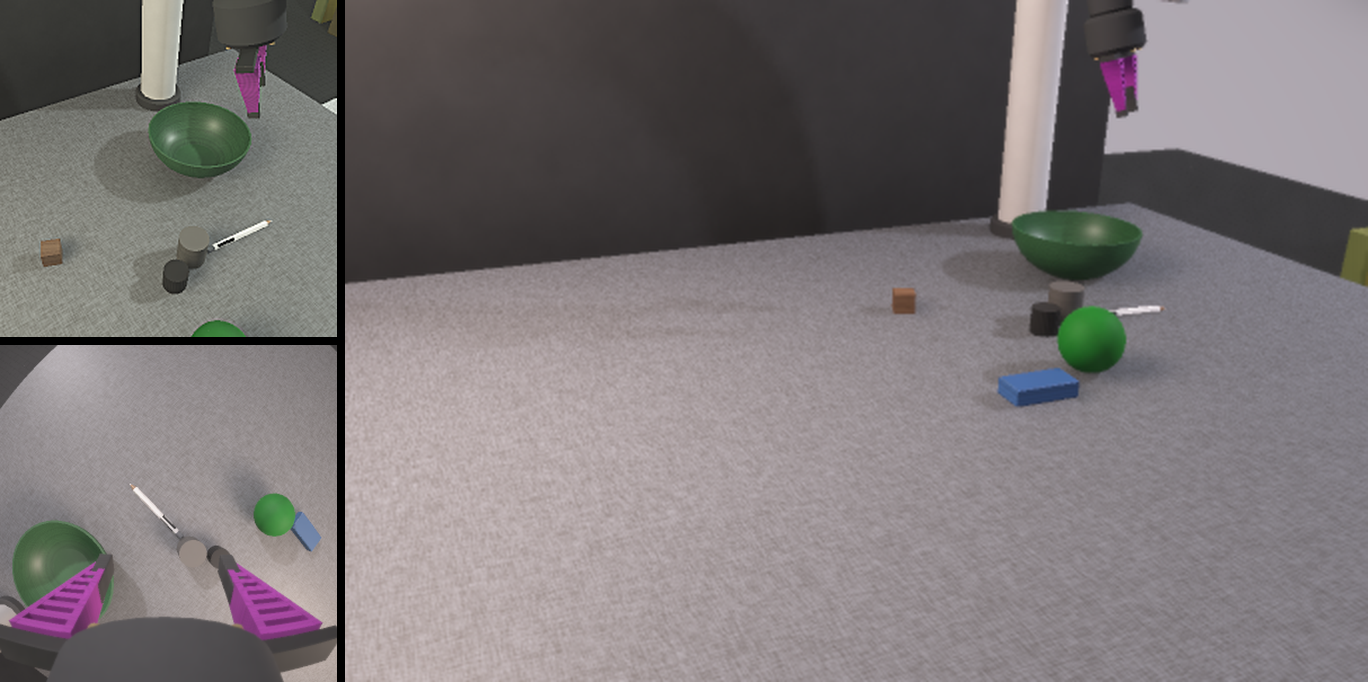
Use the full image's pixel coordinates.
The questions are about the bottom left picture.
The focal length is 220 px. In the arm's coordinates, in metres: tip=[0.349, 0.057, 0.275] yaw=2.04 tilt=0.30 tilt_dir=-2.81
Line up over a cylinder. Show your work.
Cylinder: pixel (190, 551)
Spot straight below the gripper: (159, 526)
Gap right in the image ~ 0.042 m
Gap up in the image ~ -0.032 m
Image right, in the arm's axes = (cos(yaw), sin(yaw)) = (cos(2.04), sin(2.04)) = (-0.452, 0.892)
Image up, in the arm's axes = (-sin(yaw), cos(yaw)) = (-0.892, -0.452)
Move = gap right * image right + gap up * image up = 0.042 * (-0.452, 0.892) + (-0.032) * (-0.892, -0.452) = (0.010, 0.052) m
New position = tip + move = (0.349, 0.057) + (0.010, 0.052) = (0.359, 0.109) m
Length of the move = sqrt(0.010**2 + 0.052**2) = 0.053 m
Lined up to begin with (within 0.02 m)? 0.053 >= 0.02, so no
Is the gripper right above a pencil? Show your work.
Pencil: pixel (157, 512)
Spot straight below the gripper: (159, 526)
Gap right in the image ~ -0.004 m
Gap up in the image ~ 0.022 m
Image right, in the arm's axes = (cos(yaw), sin(yaw)) = (cos(2.04), sin(2.04)) = (-0.452, 0.892)
Image up, in the arm's axes = (-sin(yaw), cos(yaw)) = (-0.892, -0.452)
Move = gap right * image right + gap up * image up = -0.004 * (-0.452, 0.892) + 0.022 * (-0.892, -0.452) = (-0.018, -0.014) m
New position = tip + move = (0.349, 0.057) + (-0.018, -0.014) = (0.331, 0.043) m
Length of the move = sqrt((-0.018)**2 + (-0.014)**2) = 0.023 m
Lined up (within 0.02 m)? 0.023 >= 0.02, so no
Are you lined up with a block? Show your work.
Block: pixel (306, 531)
Spot straight below the gripper: (159, 526)
Gap right in the image ~ 0.254 m
Gap up in the image ~ -0.006 m
Image right, in the arm's axes = (cos(yaw), sin(yaw)) = (cos(2.04), sin(2.04)) = (-0.452, 0.892)
Image up, in the arm's axes = (-sin(yaw), cos(yaw)) = (-0.892, -0.452)
Move = gap right * image right + gap up * image up = 0.254 * (-0.452, 0.892) + (-0.006) * (-0.892, -0.452) = (-0.109, 0.229) m
New position = tip + move = (0.349, 0.057) + (-0.109, 0.229) = (0.240, 0.286) m
Length of the move = sqrt((-0.109)**2 + 0.229**2) = 0.254 m
Lined up (within 0.02 m)? 0.254 >= 0.02, so no
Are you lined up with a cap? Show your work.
Cap: pixel (214, 554)
Spot straight below the gripper: (159, 526)
Gap right in the image ~ 0.080 m
Gap up in the image ~ -0.039 m
Image right, in the arm's axes = (cos(yaw), sin(yaw)) = (cos(2.04), sin(2.04)) = (-0.452, 0.892)
Image up, in the arm's axes = (-sin(yaw), cos(yaw)) = (-0.892, -0.452)
Move = gap right * image right + gap up * image up = 0.080 * (-0.452, 0.892) + (-0.039) * (-0.892, -0.452) = (-0.001, 0.089) m
New position = tip + move = (0.349, 0.057) + (-0.001, 0.089) = (0.348, 0.146) m
Length of the move = sqrt((-0.001)**2 + 0.089**2) = 0.089 m
Lined up (within 0.02 m)? 0.089 >= 0.02, so no
